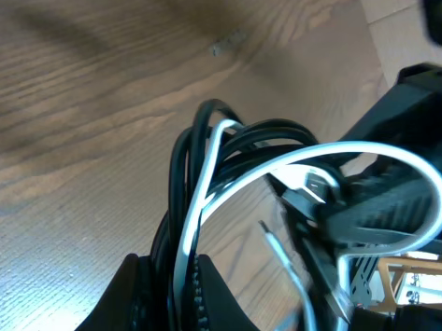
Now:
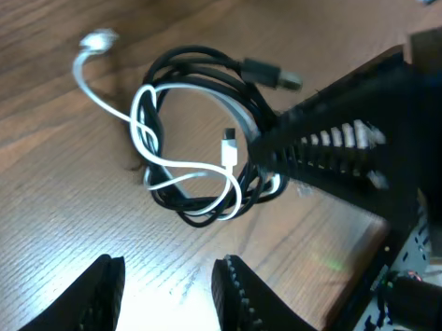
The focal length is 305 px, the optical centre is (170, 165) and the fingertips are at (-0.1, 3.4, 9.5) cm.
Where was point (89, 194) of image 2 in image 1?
[114, 218]
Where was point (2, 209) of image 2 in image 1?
[45, 225]
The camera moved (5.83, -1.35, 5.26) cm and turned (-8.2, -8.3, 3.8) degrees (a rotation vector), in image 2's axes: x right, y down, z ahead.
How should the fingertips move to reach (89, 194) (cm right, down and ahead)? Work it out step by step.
Same point in image 1: (114, 218)
Lens distortion: small
Without the rotation = (114, 218) rotated by (8.2, 8.3, -3.8) degrees = (161, 175)
Disparity in x = 161 - 89 = 72 px
Pixels from centre = 161 - 170 = -9 px
Depth = (focal length * move right - pixels from centre * move ahead) / disparity = (305 * 5.83 - (-9) * 5.26) / 72 = (1778.15 - (-47.34)) / 72 = 1825.49 / 72 = 25.4 cm
Right of the camera = (x - centre x) * depth / focal length = (89 - 170) * 25.4 / 305 = -6.7 cm
Down from the camera = (y - centre y) * depth / focal length = (194 - 165) * 25.4 / 305 = 2.4 cm
Offset = (right, down, depth) - fingertips = (-6.7, 2.4, 25.4) - (-0.1, 3.4, 9.5) = (-6.6, -1.0, 15.9) cm
Between the fingers? no
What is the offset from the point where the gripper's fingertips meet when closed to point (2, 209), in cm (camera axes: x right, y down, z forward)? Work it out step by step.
Same point in image 1: (45, 225)
Lens distortion: small
Without the rotation = (45, 225) rotated by (8.2, 8.3, -3.8) degrees = (98, 185)
Disparity in x = 98 - 2 = 96 px
Pixels from centre = 98 - 170 = -72 px
Depth = (focal length * move right - pixels from centre * move ahead) / disparity = (305 * 5.83 - (-72) * 5.26) / 96 = (1778.15 - (-378.72)) / 96 = 2156.87 / 96 = 22.5 cm
Right of the camera = (x - centre x) * depth / focal length = (2 - 170) * 22.5 / 305 = -12.4 cm
Down from the camera = (y - centre y) * depth / focal length = (209 - 165) * 22.5 / 305 = 3.2 cm
Offset = (right, down, depth) - fingertips = (-12.4, 3.2, 22.5) - (-0.1, 3.4, 9.5) = (-12.3, -0.2, 13.0) cm
Between the fingers? no
